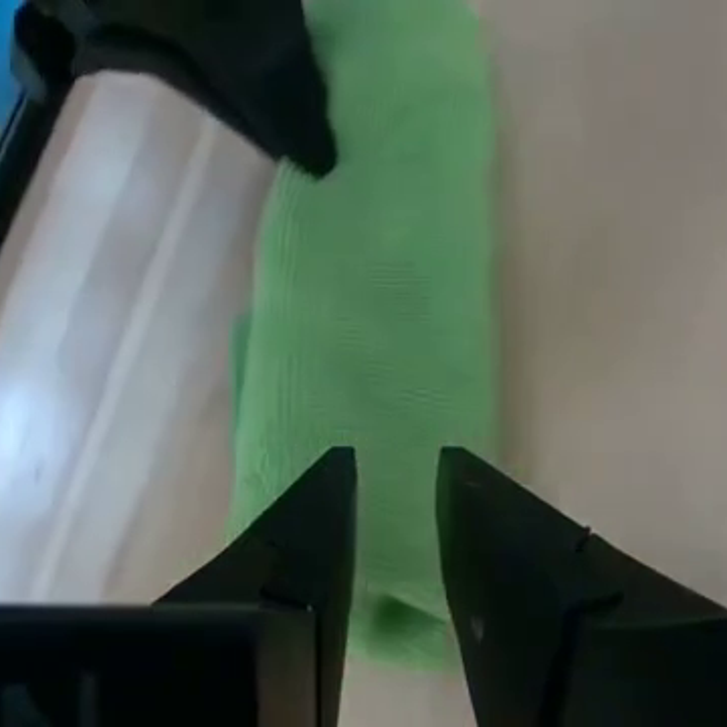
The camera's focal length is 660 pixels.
If the end effector wanted to touch the green towel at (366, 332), how should it shift along each of its own axes? Report lengths in inches. Reply in plain English. -> Getting the fingertips onto the green towel requires moving 0.1 in left, 0.1 in up and 3.2 in forward.
